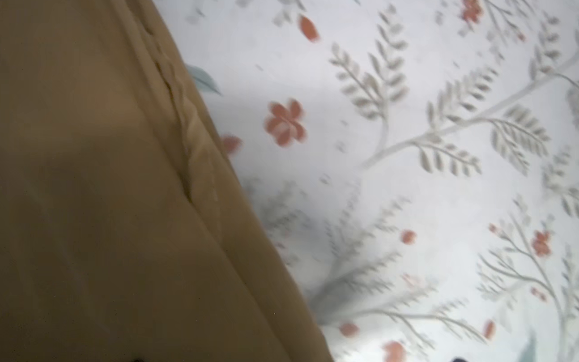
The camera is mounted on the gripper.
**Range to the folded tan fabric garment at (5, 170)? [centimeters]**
About 8.6 cm

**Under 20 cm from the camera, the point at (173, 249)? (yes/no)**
Yes

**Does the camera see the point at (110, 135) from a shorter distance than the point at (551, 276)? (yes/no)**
Yes

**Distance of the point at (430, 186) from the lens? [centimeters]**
About 13.3 cm

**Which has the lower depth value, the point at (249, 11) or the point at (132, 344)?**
The point at (132, 344)

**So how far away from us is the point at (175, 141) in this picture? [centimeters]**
About 9.9 cm

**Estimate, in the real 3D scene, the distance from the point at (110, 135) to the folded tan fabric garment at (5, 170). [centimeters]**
About 2.8 cm

